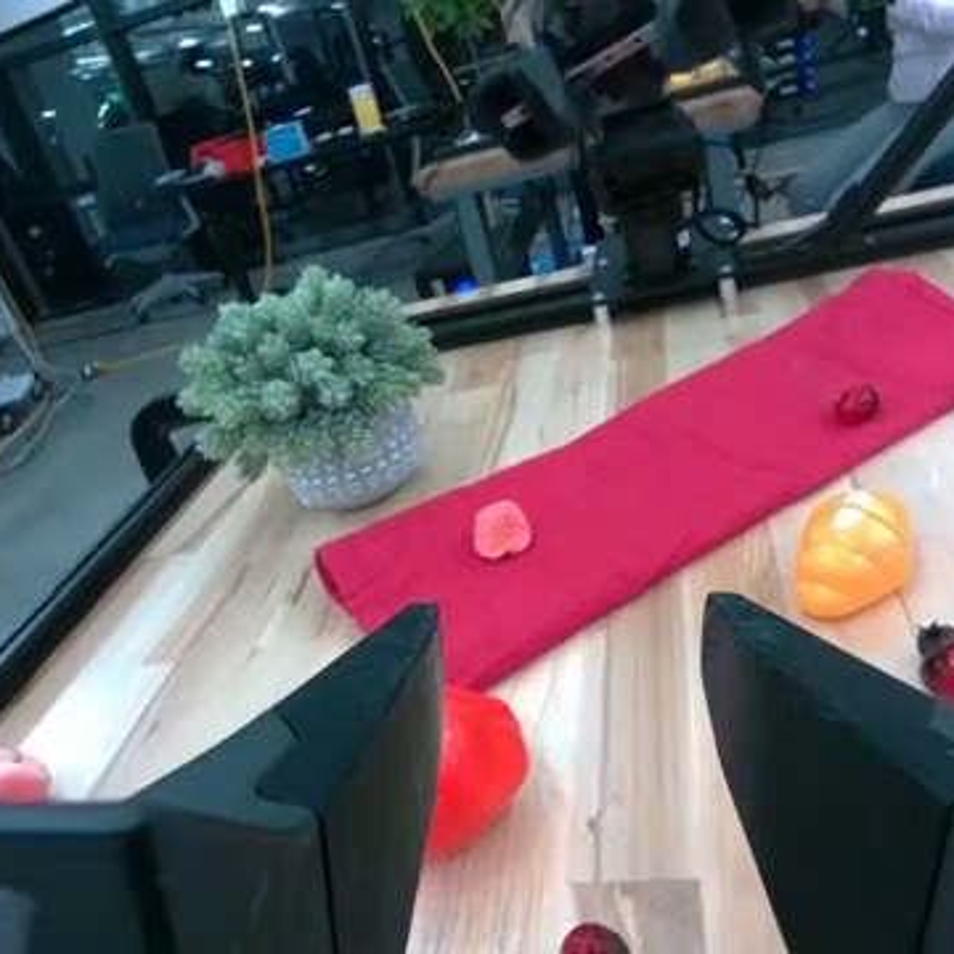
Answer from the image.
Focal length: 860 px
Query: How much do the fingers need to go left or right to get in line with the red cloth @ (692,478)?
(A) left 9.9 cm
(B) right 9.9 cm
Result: (B)
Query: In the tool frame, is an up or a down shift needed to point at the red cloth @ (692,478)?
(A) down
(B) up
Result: (A)
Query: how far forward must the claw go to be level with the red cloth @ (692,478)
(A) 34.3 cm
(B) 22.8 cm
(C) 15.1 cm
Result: (A)
